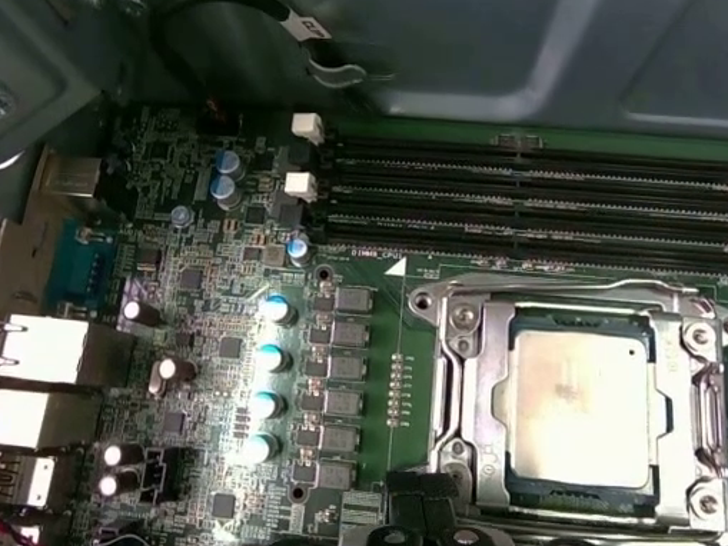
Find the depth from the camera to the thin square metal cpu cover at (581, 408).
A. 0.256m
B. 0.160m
B
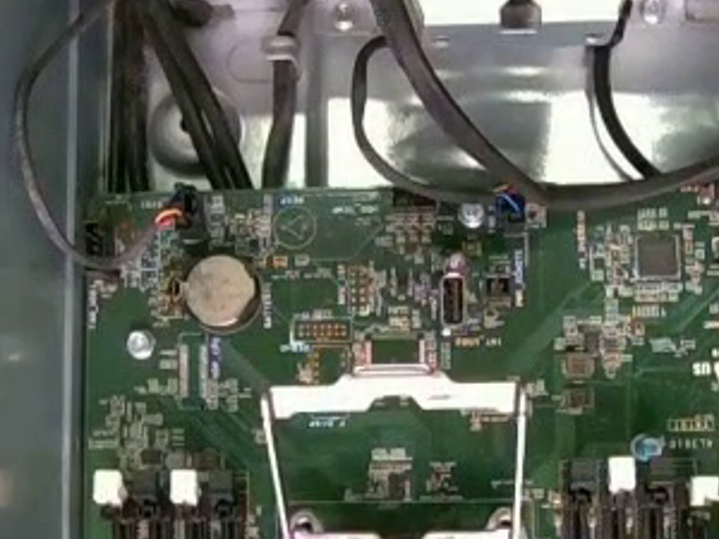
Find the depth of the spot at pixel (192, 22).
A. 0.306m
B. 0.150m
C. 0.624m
A
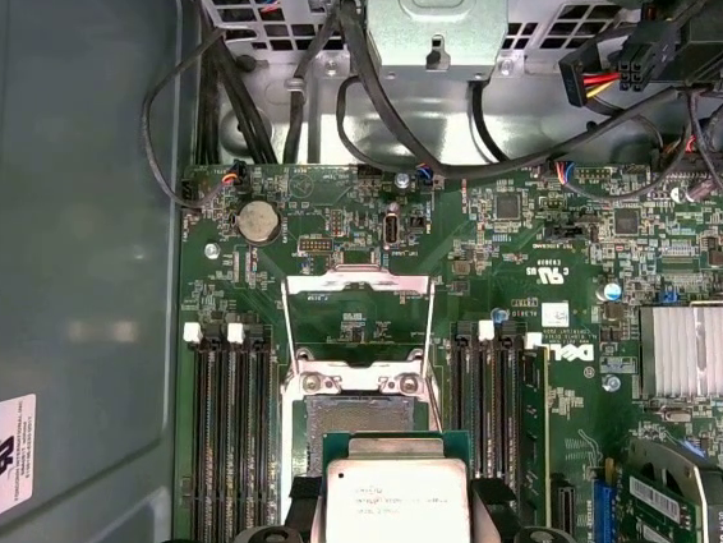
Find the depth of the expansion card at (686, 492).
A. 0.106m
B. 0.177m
B
